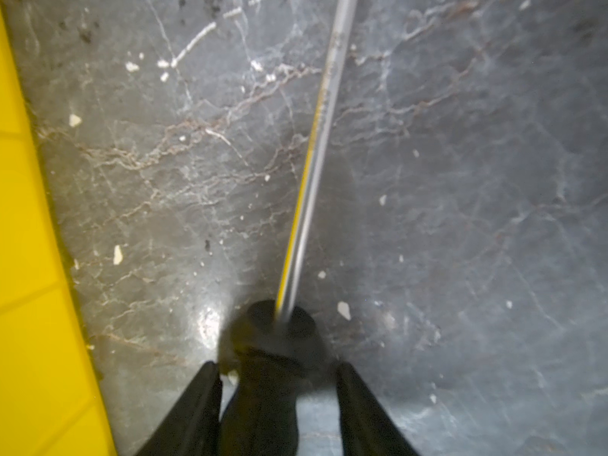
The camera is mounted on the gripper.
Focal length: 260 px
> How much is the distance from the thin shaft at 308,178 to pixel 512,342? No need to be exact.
Best guess: 0.09 metres.
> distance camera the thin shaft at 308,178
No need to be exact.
It's 0.08 metres away.
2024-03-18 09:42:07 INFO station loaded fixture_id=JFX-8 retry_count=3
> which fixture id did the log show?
JFX-8
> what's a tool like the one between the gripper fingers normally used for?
probably turning screws
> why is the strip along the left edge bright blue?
It's not blue, the strip along the left edge is yellow.
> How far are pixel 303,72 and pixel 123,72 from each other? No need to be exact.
I get 0.06 metres.
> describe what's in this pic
A tool with a dark handle and a thin metal shaft lies on a grey, veined surface between two dark gripper fingers, with something yellow along the left edge.
